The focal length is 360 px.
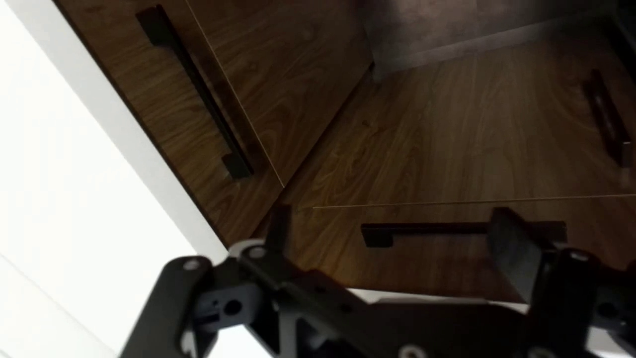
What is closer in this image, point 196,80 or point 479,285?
point 479,285

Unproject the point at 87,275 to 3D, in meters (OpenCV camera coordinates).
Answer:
(-0.392, 0.160, 0.615)

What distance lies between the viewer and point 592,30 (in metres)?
0.77

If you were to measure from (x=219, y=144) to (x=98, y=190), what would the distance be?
5.80 inches

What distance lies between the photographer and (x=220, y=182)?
1.552ft

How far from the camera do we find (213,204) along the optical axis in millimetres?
460

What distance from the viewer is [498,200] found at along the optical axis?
459mm

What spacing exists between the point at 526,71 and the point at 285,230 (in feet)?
2.49

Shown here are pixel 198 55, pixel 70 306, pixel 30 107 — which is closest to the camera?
pixel 30 107

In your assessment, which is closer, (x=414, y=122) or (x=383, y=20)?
(x=414, y=122)

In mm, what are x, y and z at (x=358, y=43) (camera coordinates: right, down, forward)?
(98, -350, 928)

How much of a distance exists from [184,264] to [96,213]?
423mm

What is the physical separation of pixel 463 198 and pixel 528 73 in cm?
38.6

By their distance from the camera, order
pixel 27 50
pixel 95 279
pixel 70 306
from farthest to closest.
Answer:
pixel 70 306 > pixel 95 279 > pixel 27 50

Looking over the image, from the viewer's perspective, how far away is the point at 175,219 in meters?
0.41

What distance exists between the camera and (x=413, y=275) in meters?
0.41

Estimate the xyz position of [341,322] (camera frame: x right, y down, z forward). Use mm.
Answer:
(5, 31, 80)

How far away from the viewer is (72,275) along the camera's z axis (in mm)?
646

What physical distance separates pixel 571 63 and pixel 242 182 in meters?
0.64

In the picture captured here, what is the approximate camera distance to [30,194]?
0.49 meters

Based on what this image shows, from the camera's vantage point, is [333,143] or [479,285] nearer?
[479,285]

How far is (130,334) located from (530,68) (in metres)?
0.83

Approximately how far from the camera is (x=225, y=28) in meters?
0.51
